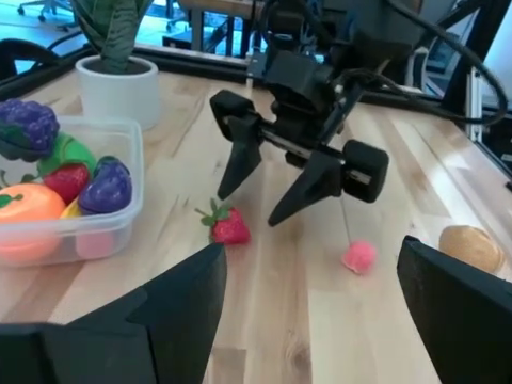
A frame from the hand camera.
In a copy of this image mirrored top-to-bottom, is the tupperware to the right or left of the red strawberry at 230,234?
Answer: Left
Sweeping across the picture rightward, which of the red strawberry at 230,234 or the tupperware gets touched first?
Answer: The tupperware
